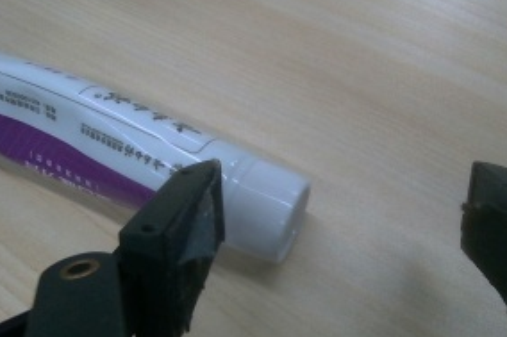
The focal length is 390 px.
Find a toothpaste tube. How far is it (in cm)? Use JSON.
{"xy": [52, 120], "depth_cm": 12.1}
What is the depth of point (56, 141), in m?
0.122
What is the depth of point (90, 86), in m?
0.121
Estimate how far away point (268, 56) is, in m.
0.166
